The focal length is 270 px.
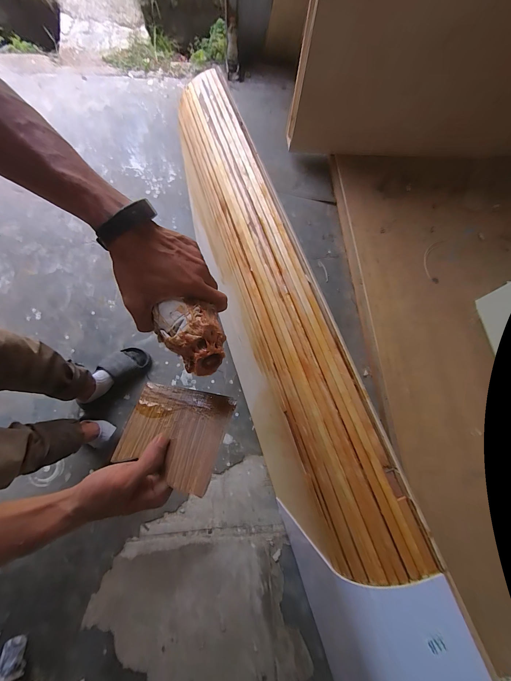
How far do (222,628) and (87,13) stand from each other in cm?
312.0

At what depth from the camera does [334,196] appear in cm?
132.3

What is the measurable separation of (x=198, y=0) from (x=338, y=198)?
1726mm

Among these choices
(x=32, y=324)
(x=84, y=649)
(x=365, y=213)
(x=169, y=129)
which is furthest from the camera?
(x=169, y=129)

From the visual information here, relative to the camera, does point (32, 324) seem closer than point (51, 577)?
No

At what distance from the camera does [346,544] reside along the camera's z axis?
38.3cm

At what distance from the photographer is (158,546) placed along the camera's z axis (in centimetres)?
85.1

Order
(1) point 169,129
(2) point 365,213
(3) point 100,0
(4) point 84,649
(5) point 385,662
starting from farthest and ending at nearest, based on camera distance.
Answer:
(3) point 100,0, (1) point 169,129, (2) point 365,213, (4) point 84,649, (5) point 385,662

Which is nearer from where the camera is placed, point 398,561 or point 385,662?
point 398,561

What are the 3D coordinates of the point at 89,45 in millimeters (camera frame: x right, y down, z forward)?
(-1008, -1795, 1624)

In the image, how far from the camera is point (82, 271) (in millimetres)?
1115

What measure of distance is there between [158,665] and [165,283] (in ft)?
3.51

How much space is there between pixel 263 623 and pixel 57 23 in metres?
3.06

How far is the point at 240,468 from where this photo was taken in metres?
0.93

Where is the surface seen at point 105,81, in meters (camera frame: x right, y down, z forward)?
(-0.856, -1.478, 1.519)

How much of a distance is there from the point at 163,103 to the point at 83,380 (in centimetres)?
159.9

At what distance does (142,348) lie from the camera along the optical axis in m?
1.03

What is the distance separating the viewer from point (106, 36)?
164.1cm

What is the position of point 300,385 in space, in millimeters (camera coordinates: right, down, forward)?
(74, 74, 432)

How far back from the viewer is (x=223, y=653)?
747 millimetres

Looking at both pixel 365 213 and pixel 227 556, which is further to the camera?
pixel 365 213

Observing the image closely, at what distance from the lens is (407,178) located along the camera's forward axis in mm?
1382

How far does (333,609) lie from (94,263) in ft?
4.78
